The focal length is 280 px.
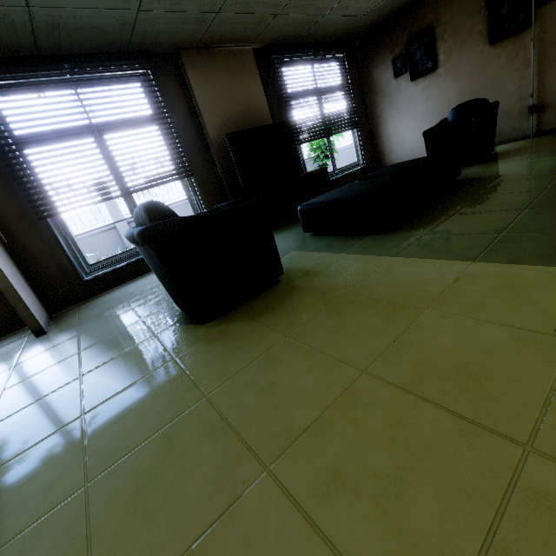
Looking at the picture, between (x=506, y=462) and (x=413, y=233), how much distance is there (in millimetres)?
1938

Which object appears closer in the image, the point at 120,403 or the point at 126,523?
the point at 126,523

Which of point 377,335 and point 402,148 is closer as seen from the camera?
point 377,335

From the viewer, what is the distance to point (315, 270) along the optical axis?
2.25m

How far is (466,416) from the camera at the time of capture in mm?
826

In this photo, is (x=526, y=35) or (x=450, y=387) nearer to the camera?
(x=450, y=387)

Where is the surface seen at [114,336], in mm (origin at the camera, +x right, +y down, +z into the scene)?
(-1344, 481, 2281)

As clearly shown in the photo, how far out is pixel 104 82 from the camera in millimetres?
3666

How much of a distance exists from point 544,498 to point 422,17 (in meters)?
7.30

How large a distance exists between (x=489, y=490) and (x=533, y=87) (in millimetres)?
6392

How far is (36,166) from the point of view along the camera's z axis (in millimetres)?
3314

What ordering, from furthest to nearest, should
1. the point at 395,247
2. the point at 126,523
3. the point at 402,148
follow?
the point at 402,148 → the point at 395,247 → the point at 126,523

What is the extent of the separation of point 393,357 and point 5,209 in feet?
14.3

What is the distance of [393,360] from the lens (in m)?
1.12

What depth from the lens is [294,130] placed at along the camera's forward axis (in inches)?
212

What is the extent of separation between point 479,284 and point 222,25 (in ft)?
15.1

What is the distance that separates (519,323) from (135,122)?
4.67m

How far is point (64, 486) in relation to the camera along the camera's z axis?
3.42 feet

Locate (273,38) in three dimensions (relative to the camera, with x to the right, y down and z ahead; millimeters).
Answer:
(-81, -4036, 4688)

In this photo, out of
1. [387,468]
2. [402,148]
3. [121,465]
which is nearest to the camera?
[387,468]

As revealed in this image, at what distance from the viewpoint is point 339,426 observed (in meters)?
0.92

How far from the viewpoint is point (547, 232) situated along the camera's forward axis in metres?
1.67

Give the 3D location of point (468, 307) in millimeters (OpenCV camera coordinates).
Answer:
(872, 133, 1271)
